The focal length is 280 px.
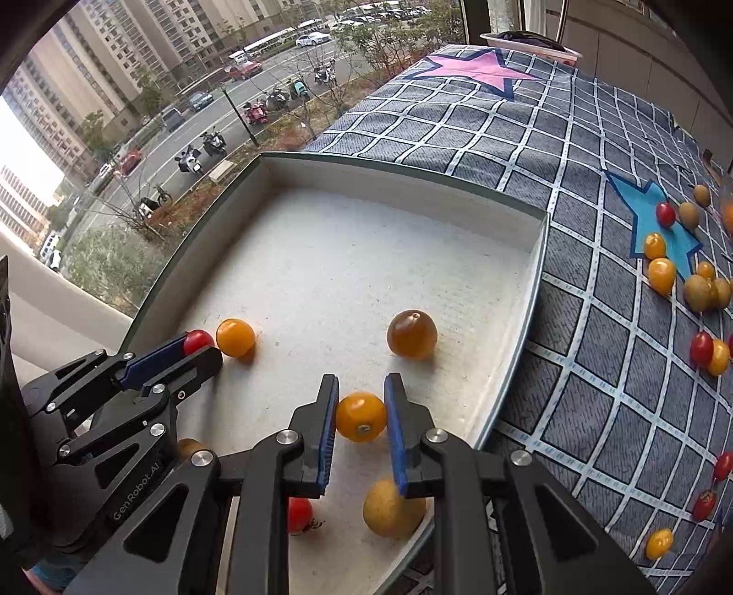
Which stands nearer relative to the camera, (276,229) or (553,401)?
(553,401)

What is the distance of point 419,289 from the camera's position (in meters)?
0.147

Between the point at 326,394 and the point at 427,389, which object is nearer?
the point at 326,394

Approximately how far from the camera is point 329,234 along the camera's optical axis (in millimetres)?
178

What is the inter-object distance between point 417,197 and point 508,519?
164 millimetres

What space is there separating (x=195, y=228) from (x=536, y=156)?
26.5 centimetres

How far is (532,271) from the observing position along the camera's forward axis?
0.390 ft

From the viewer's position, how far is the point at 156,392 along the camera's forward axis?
0.105 metres

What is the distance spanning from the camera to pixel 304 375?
0.141 meters

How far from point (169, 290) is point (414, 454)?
189mm

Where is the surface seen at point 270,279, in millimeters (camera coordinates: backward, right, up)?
(-174, -57, 22)

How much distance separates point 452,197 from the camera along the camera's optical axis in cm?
14.4

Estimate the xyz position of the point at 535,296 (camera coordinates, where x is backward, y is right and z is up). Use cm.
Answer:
(-9.8, 7.1, 0.7)

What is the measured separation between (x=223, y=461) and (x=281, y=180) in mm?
204

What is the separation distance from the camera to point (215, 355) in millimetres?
148

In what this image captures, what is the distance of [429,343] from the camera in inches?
4.74

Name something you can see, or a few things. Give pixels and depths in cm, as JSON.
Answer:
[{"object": "checked cloth", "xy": [595, 273], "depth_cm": 12.5}, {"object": "orange tomato", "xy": [362, 416], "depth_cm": 10.3}, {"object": "brownish tomato", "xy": [412, 338], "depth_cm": 12.0}, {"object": "tan fruit", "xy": [392, 507], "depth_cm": 8.8}]

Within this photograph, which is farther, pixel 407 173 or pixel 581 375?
pixel 407 173
